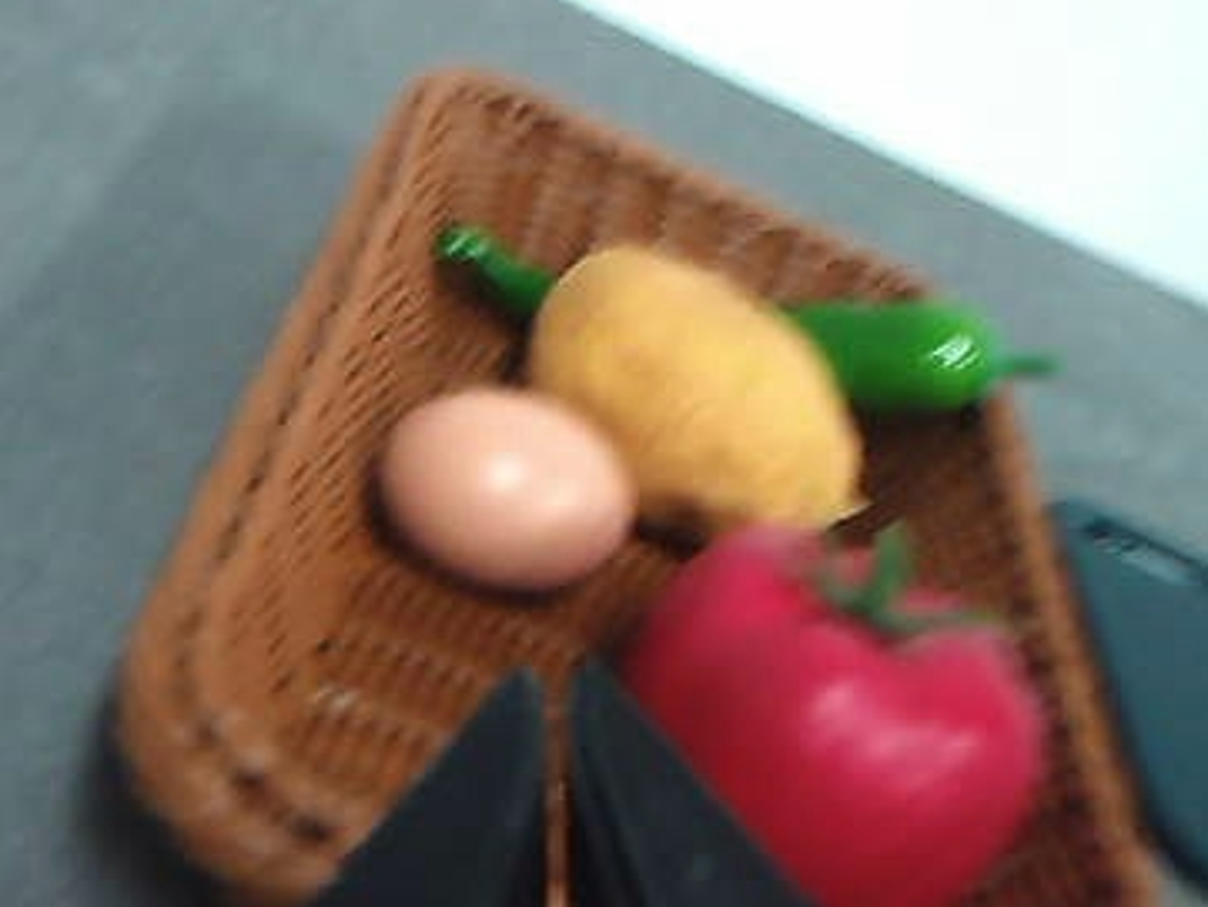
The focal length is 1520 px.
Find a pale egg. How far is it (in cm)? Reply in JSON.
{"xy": [510, 486], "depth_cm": 32.8}
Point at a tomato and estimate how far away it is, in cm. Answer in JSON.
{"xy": [838, 734], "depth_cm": 27.0}
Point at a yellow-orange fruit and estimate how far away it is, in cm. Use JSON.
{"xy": [694, 379], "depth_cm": 36.6}
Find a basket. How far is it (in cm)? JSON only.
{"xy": [299, 650], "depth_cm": 30.0}
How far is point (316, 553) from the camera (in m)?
0.31
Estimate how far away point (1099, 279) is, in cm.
76.6
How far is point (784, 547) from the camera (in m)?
0.30
